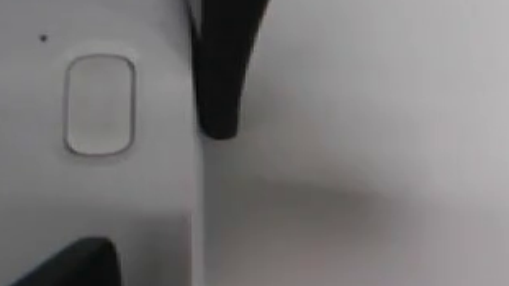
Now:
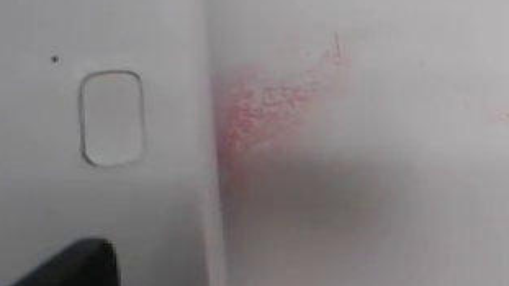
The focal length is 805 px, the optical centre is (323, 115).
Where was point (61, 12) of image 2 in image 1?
out of view
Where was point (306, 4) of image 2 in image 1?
out of view
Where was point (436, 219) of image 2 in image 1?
out of view
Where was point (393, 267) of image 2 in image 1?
out of view
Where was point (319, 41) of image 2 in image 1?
out of view
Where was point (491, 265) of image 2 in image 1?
out of view
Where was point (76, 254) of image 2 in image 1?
on the gripper
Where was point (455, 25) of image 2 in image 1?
out of view
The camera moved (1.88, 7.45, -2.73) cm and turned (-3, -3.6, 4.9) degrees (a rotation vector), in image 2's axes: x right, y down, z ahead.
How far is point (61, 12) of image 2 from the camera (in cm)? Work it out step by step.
In image 1: out of view, so can't triangulate
Depth by eye ≈ 15.5 cm
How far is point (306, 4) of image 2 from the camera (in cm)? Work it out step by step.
In image 1: out of view, so can't triangulate
Depth by eye ≈ 18.7 cm
